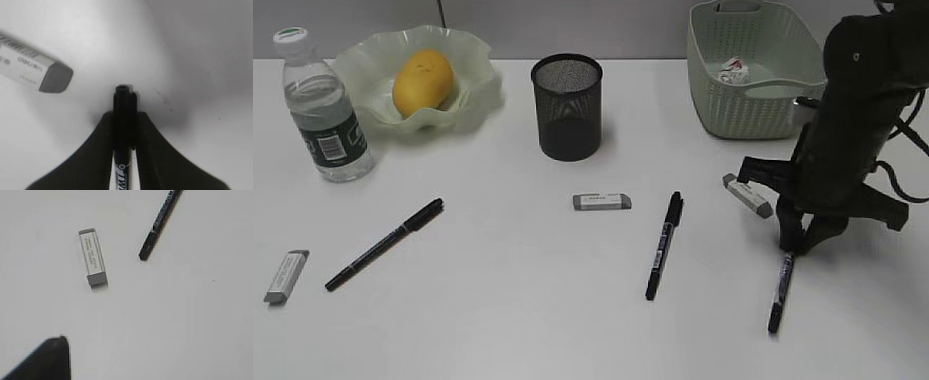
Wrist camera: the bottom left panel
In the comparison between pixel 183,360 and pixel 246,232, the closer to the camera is pixel 183,360.
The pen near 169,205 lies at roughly 40.9 cm from the camera.
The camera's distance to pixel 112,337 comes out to 35.3 cm.
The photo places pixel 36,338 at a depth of 35.8 cm.
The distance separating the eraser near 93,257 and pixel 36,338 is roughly 8.0 cm.
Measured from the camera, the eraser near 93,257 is 38.3 cm away.
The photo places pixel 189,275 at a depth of 37.5 cm.
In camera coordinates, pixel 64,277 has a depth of 38.5 cm.
